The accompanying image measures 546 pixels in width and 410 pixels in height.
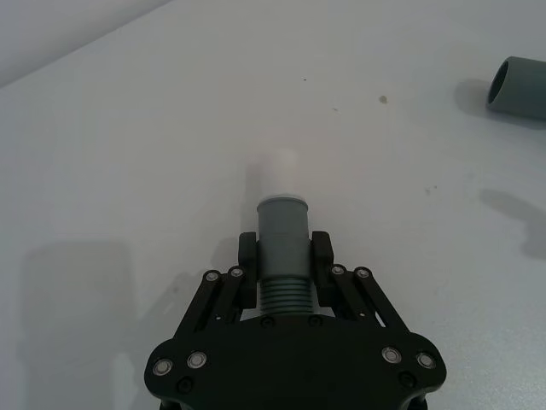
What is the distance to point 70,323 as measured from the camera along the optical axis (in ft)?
0.48

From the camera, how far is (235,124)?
185mm

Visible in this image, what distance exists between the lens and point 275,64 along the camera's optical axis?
0.20 meters

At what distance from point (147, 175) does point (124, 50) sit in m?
0.09

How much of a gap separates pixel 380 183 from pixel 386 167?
0.034 feet

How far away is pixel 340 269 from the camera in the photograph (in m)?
0.14

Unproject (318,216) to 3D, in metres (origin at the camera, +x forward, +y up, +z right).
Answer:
(0.165, -0.005, 0.023)

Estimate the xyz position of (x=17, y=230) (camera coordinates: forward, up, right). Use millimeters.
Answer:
(159, -11, -122)

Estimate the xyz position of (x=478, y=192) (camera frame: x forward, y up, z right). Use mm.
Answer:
(173, 7, 107)

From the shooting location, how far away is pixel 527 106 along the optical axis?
0.598 ft

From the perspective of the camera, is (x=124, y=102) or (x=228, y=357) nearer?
(x=228, y=357)

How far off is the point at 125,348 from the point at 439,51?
0.24m

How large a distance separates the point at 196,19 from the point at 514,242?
22.3 cm

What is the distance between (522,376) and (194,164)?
0.18 m

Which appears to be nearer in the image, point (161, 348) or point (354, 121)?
point (161, 348)

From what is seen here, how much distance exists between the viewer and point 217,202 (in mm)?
168

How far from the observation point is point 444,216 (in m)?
0.17

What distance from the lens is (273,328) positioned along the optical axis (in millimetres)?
108

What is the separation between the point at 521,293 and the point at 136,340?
17.6 centimetres

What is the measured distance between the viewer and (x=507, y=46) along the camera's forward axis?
0.697 feet

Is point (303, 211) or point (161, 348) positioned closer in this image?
point (161, 348)
